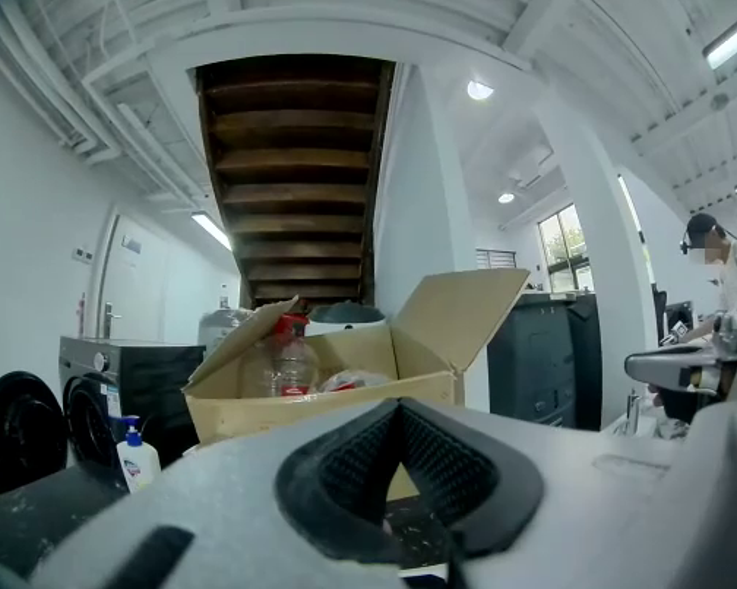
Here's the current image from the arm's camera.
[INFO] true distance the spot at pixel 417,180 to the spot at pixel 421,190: 10.4 cm
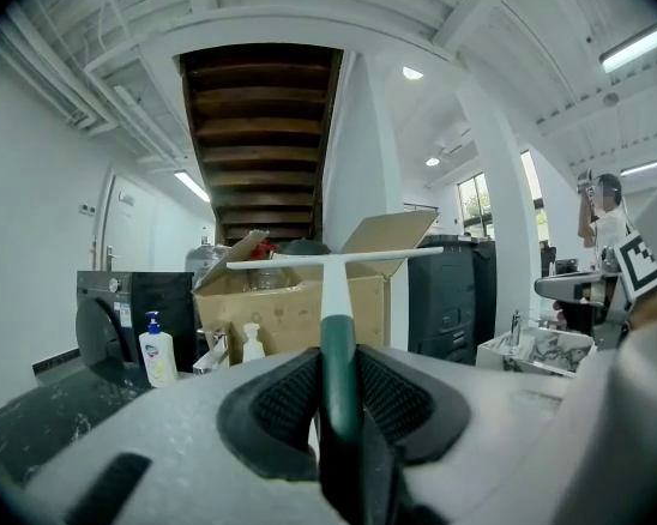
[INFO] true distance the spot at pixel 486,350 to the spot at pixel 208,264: 192.6 cm
